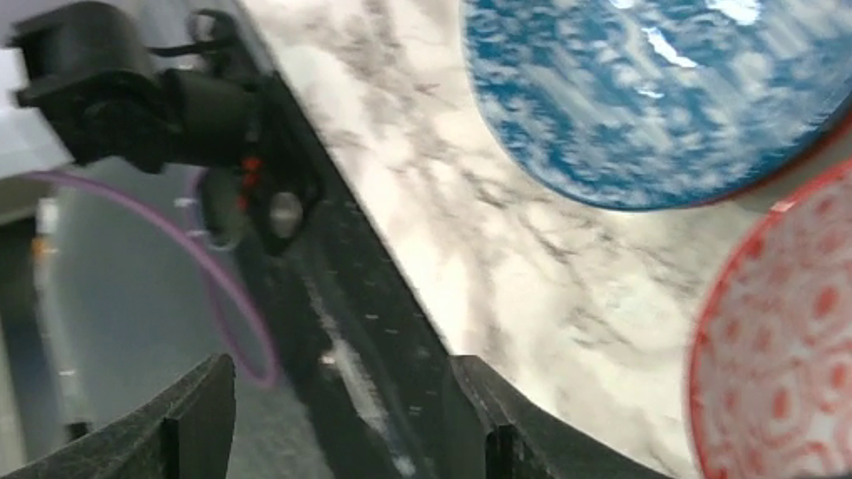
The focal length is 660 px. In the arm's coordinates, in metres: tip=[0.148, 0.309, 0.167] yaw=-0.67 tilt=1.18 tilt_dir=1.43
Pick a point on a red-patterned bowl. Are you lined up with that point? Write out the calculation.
Red-patterned bowl: pixel (795, 355)
Where the gripper would land, going straight down: (661, 342)
Error right in the image ≈ 0.061 m
Error up in the image ≈ 0.000 m
Image right, in the arm's axes = (cos(yaw), sin(yaw)) = (cos(-0.67), sin(-0.67)) = (0.784, -0.621)
Image up, in the arm's axes = (-sin(yaw), cos(yaw)) = (0.621, 0.784)
Move = error right × image right + error up × image up = 0.061 × (0.784, -0.621) + 0.000 × (0.621, 0.784) = (0.048, -0.038) m
New position = tip + move = (0.148, 0.309) + (0.048, -0.038) = (0.196, 0.271) m
Length of the move = √(0.048² + (-0.038)²) = 0.061 m
Lined up (within 0.02 m)? 0.061 ≥ 0.02, so no
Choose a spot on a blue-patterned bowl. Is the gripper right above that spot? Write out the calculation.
Blue-patterned bowl: pixel (670, 34)
Where the gripper would land, going straight down: (661, 342)
Error right in the image ≈ 0.028 m
Error up in the image ≈ 0.098 m
Image right, in the arm's axes = (cos(yaw), sin(yaw)) = (cos(-0.67), sin(-0.67)) = (0.784, -0.621)
Image up, in the arm's axes = (-sin(yaw), cos(yaw)) = (0.621, 0.784)
Move = error right × image right + error up × image up = 0.028 × (0.784, -0.621) + 0.098 × (0.621, 0.784) = (0.083, 0.059) m
New position = tip + move = (0.148, 0.309) + (0.083, 0.059) = (0.231, 0.368) m
Length of the move = √(0.083² + 0.059²) = 0.102 m
Lined up (within 0.02 m)? 0.102 ≥ 0.02, so no
